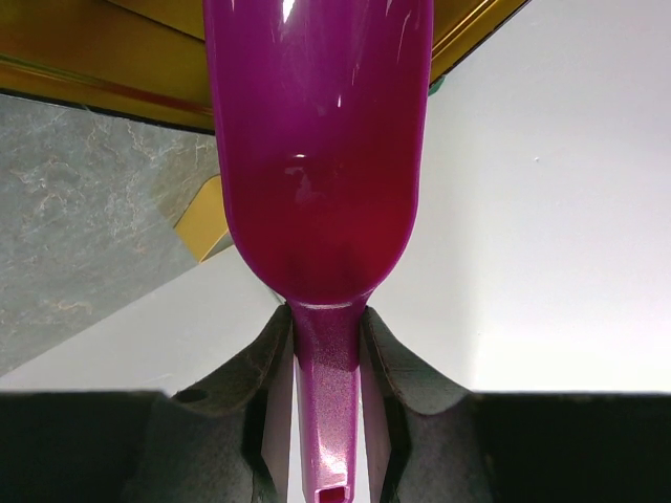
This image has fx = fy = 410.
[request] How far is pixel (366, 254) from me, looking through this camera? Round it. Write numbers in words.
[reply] eleven centimetres
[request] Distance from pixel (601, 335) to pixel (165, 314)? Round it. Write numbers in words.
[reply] seventy centimetres
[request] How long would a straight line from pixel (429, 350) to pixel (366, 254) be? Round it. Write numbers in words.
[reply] sixty-eight centimetres
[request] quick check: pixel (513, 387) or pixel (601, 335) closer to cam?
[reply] pixel (601, 335)
